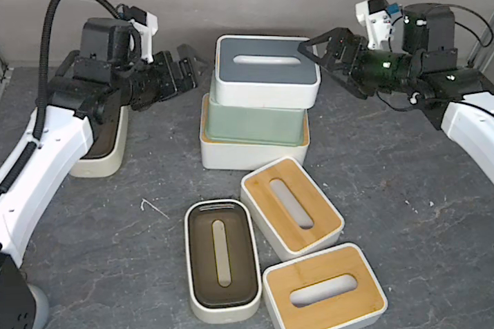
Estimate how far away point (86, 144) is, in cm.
57.8
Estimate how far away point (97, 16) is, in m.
0.703
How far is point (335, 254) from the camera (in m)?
0.871
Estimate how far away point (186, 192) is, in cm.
101.0
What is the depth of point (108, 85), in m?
0.634
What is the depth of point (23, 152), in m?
0.515
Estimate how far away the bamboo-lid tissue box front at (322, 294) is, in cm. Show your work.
Endpoints: (270, 312), (374, 276)
Physical size ≈ 18.8 cm
Size in pixels = √((374 - 270)² + (312 - 276)²) = 110 px
Focal length ≈ 500 px
Depth = focal length × physical size / size in pixels = 500 × 18.8 / 110 = 85.5 cm
